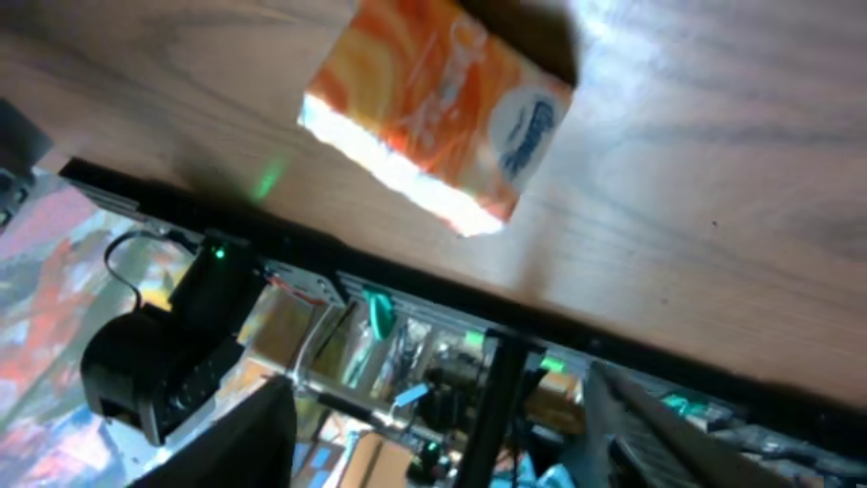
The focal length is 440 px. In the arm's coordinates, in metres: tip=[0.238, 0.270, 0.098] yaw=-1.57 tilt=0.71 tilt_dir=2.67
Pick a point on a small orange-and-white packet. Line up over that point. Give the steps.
Small orange-and-white packet: at (434, 114)
Spot straight below the gripper: (504, 206)
Error right in the picture ≈ -0.025 m
Error up in the picture ≈ 0.015 m
Picture right, in the arm's axes = (cos(yaw), sin(yaw)) = (cos(-1.57), sin(-1.57)) = (0.001, -1.000)
Picture up, in the arm's axes = (-sin(yaw), cos(yaw)) = (1.000, 0.001)
Move = error right × picture right + error up × picture up = -0.025 × (0.001, -1.000) + 0.015 × (1.000, 0.001) = (0.015, 0.025) m
New position = tip + move = (0.238, 0.270) + (0.015, 0.025) = (0.253, 0.295) m
Distance to move = √(0.015² + 0.025²) = 0.029 m
Lined up before the move (within 0.02 m)? 0.029 ≥ 0.02, so no
